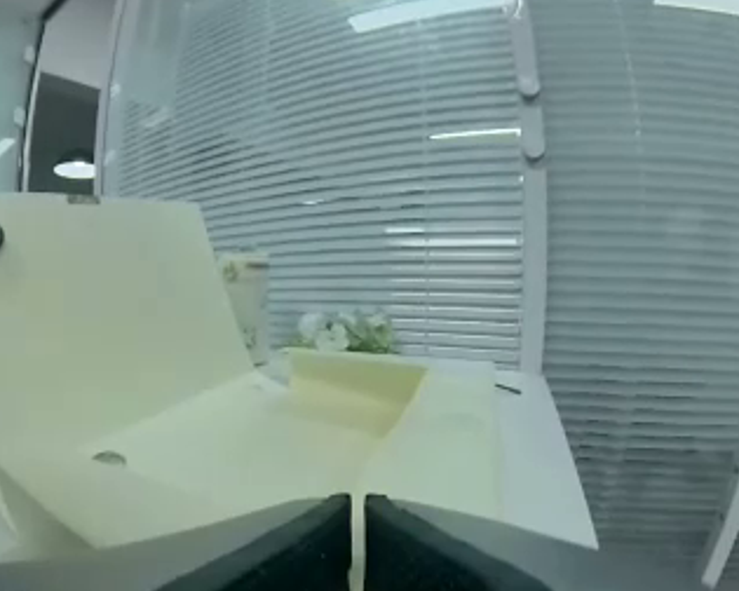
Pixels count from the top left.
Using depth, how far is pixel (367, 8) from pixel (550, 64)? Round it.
roughly 36 cm
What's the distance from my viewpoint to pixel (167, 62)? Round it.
roughly 77 cm
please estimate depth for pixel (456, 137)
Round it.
roughly 54 cm
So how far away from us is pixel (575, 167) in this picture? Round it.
roughly 47 cm
